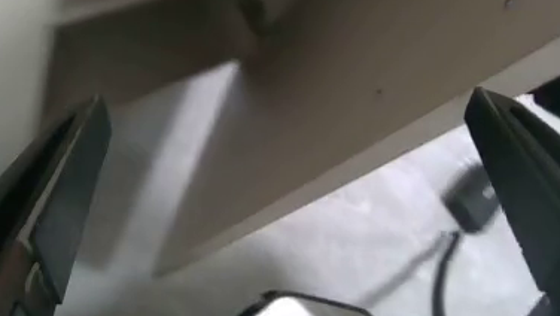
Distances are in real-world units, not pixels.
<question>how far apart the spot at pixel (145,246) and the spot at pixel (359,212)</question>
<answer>I get 45.8 centimeters.</answer>
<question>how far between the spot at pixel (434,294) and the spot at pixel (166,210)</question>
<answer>Best guess: 58.4 centimeters.</answer>
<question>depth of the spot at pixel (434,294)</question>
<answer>Close to 102.8 centimeters.</answer>
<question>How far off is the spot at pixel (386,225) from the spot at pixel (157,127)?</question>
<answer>It's about 52.5 centimeters.</answer>
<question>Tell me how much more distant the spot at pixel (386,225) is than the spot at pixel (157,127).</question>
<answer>The spot at pixel (386,225) is 19.3 centimeters farther back.</answer>
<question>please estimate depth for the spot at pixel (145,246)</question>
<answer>It's about 77.7 centimeters away.</answer>
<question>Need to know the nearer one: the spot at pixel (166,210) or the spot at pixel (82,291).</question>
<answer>The spot at pixel (82,291) is nearer the lens.</answer>
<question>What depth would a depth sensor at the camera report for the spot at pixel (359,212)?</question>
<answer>I'd say 102.7 centimeters.</answer>
